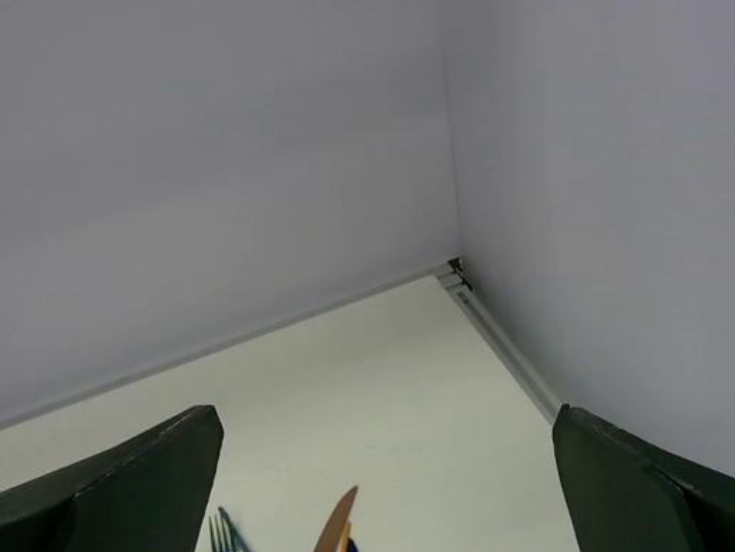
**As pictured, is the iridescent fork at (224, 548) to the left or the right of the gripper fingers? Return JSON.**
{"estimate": "left"}

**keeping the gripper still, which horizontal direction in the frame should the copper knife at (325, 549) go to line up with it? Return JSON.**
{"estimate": "right"}

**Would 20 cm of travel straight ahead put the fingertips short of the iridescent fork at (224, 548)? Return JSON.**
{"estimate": false}

